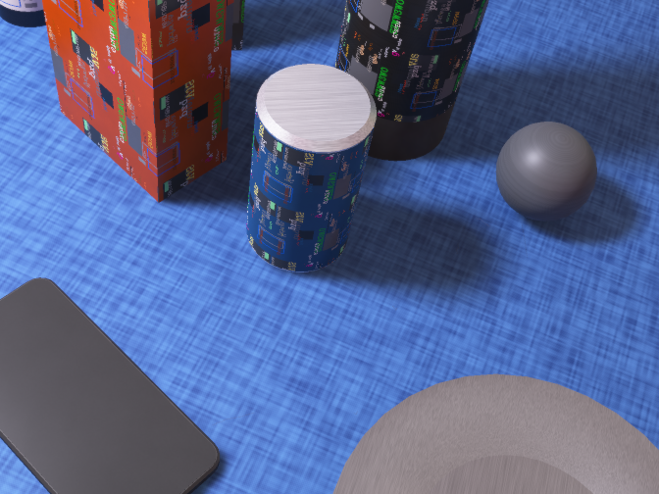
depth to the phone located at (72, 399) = 19.4 inches
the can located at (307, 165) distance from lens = 19.0 inches
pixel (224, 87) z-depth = 21.9 inches
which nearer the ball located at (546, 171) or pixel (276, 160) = pixel (276, 160)
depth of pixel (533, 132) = 22.9 inches
